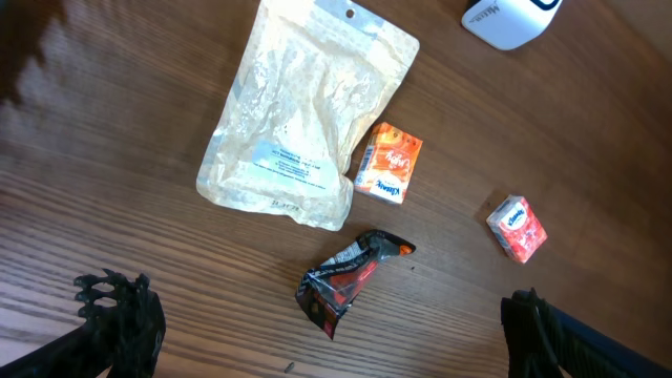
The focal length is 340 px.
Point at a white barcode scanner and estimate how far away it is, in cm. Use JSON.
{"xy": [507, 21], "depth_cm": 38.8}
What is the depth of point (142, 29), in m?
0.289
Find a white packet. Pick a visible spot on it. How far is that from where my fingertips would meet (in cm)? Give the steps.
Where the fingertips would meet: pixel (334, 310), depth ≈ 9.5 cm
White packet: pixel (328, 59), depth ≈ 32.4 cm
Ahead = object depth − fingertip depth = 32.4 − 9.5 = 22.9 cm
Right of the fingertips ≈ -0.8 cm
Down from the fingertips ≈ -15.8 cm
Distance = √(ahead² + right² + down²) = √(22.9² + (-0.8)² + (-15.8)²) = 27.8 cm
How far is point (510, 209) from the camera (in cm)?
42.8
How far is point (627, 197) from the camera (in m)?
0.562
